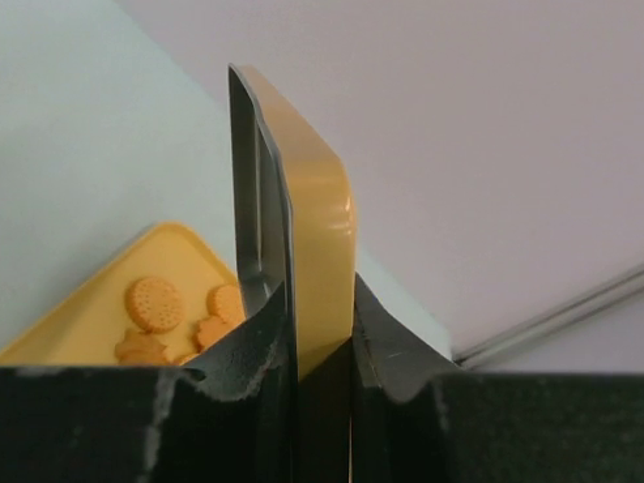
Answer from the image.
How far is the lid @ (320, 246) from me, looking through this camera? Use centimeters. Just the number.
8.5
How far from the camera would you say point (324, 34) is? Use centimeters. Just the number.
59.2
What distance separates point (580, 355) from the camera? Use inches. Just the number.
27.9
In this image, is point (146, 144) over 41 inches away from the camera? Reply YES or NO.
NO
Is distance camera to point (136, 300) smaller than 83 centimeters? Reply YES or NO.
YES
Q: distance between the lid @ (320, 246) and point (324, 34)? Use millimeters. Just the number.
563
